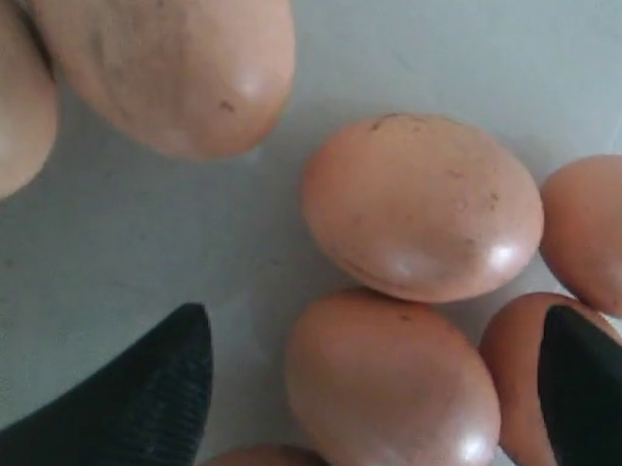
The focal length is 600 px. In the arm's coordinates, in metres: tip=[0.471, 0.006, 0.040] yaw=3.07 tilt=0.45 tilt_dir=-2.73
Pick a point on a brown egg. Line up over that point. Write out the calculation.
Brown egg: at (393, 399)
Where the gripper would land: (375, 337)
Error right in the picture ≈ 0.002 m
Error up in the picture ≈ -0.011 m
Picture right, in the arm's axes = (cos(yaw), sin(yaw)) = (cos(3.07), sin(3.07)) = (-0.997, 0.072)
Picture up, in the arm's axes = (-sin(yaw), cos(yaw)) = (-0.072, -0.997)
Move = error right × picture right + error up × picture up = 0.002 × (-0.997, 0.072) + (-0.011) × (-0.072, -0.997) = (-0.001, 0.011) m
New position = tip + move = (0.471, 0.006) + (-0.001, 0.011) = (0.470, 0.017) m
Length of the move = √((-0.001)² + 0.011²) = 0.011 m
Lined up before moving (within 0.02 m)? 0.011 < 0.02, so yes
